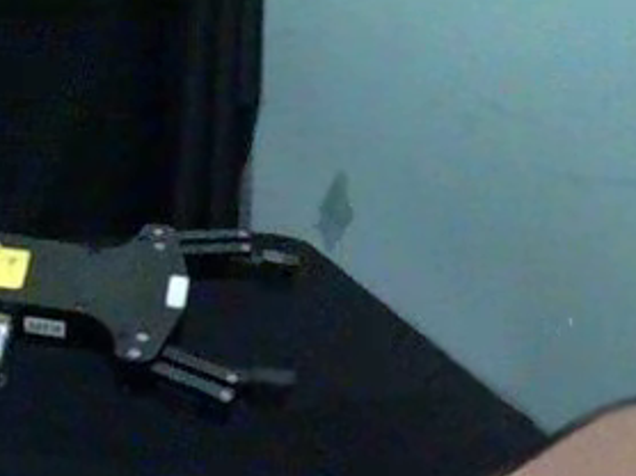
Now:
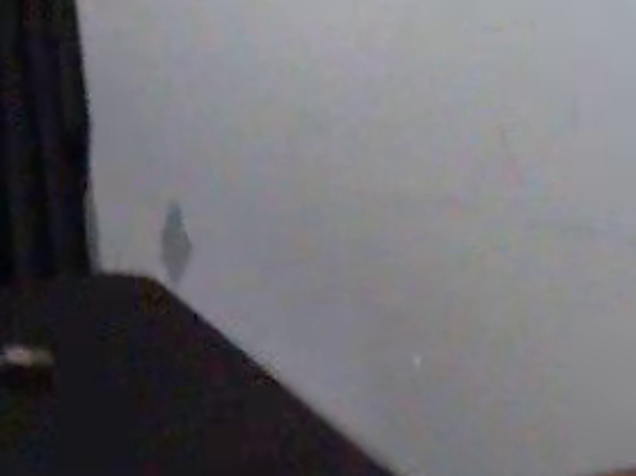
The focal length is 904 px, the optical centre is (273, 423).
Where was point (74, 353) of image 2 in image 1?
[242, 298]
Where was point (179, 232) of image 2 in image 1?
[342, 200]
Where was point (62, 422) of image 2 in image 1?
[239, 351]
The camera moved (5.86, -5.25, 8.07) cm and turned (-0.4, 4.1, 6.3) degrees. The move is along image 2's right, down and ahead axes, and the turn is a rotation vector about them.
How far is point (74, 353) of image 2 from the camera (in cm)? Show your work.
Match in image 1: (242, 298)
Lens distortion: small
With the camera's turn undone = (242, 298) rotated by (0.4, -4.1, -6.3) degrees = (163, 299)
Parallax in x = 163 − 74 = 89 px
Pixels from centre = 163 − 273 = -110 px
Depth = (focal length × move right − pixels from centre × move ahead) / parallax = (904 × 5.86 − (-110) × 8.07) / 89 = (5297.44 − (-887.7)) / 89 = 6185.14 / 89 = 69.5 cm
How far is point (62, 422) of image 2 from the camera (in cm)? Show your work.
Match in image 1: (239, 351)
Lens distortion: small
With the camera's turn undone = (239, 351) rotated by (0.4, -4.1, -6.3) degrees = (166, 352)
Parallax in x = 166 − 62 = 104 px
Pixels from centre = 166 − 273 = -107 px
Depth = (focal length × move right − pixels from centre × move ahead) / parallax = (904 × 5.86 − (-107) × 8.07) / 104 = (5297.44 − (-863.49)) / 104 = 6160.93 / 104 = 59.2 cm
